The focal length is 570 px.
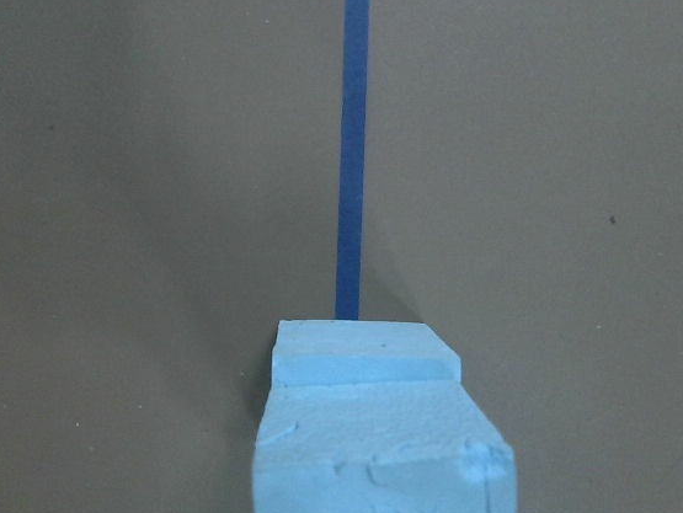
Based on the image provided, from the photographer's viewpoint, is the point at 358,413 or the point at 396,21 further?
the point at 396,21

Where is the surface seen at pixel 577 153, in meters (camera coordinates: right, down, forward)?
(0.099, -0.043, 0.237)

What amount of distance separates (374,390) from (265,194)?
9.7 cm

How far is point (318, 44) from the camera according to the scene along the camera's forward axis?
0.749 ft

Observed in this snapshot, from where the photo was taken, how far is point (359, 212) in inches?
9.24

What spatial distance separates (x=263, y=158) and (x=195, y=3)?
0.066 meters

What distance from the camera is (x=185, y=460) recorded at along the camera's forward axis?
239 millimetres

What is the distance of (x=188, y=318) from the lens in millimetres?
235

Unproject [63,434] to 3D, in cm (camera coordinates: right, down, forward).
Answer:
(-11.4, 7.3, 23.6)

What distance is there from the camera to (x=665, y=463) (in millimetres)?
249

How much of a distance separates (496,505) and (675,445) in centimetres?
16.3

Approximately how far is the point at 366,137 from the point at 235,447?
13.9 centimetres

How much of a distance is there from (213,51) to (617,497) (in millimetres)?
254

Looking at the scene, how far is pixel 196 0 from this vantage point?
225 millimetres

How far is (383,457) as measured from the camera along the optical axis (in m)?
0.129

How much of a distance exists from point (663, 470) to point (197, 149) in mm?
242

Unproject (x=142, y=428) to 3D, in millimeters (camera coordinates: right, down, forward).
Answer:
(-82, 71, 238)

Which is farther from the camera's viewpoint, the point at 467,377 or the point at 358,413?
the point at 467,377

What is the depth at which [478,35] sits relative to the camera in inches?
9.10

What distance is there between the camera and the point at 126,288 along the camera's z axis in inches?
9.17
